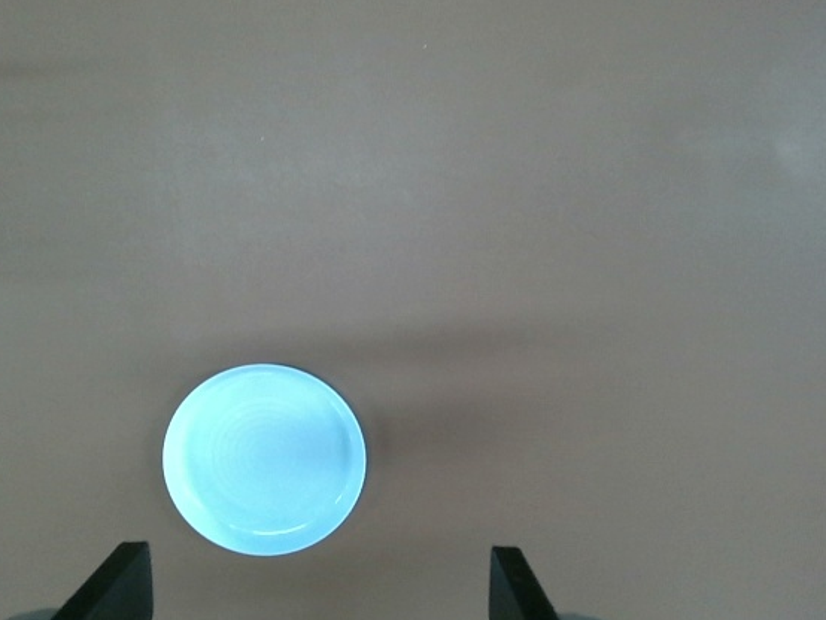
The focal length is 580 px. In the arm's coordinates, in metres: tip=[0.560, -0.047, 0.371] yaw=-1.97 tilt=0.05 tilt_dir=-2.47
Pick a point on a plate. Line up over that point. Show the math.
Plate: pixel (266, 459)
Going straight down, the gripper lands at: (331, 359)
Error right in the picture: about -0.063 m
Error up in the picture: about -0.094 m
Picture right, in the arm's axes = (cos(yaw), sin(yaw)) = (cos(-1.97), sin(-1.97)) = (-0.389, -0.921)
Picture up, in the arm's axes = (-sin(yaw), cos(yaw)) = (0.921, -0.389)
Move = error right * picture right + error up * picture up = -0.063 * (-0.389, -0.921) + (-0.094) * (0.921, -0.389) = (-0.062, 0.095) m
Target = tip + move = (0.560, -0.047) + (-0.062, 0.095) = (0.498, 0.048) m
Distance to move = sqrt((-0.062)^2 + 0.095^2) = 0.113 m
Lined up already (within 0.02 m)? 0.113 >= 0.02, so no
